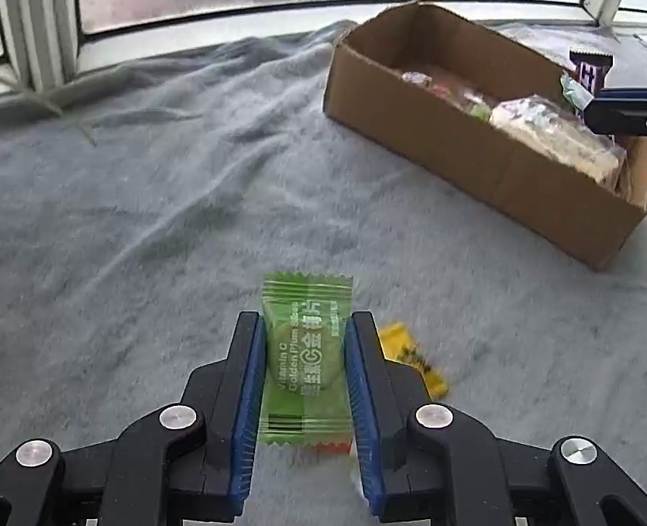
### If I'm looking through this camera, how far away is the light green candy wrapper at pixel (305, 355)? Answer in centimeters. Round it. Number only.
11

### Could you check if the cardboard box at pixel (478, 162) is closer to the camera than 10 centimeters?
no

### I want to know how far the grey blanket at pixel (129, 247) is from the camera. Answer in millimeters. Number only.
251

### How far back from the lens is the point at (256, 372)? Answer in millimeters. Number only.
100

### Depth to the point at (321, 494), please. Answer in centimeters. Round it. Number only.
19

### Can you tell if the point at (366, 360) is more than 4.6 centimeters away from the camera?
yes

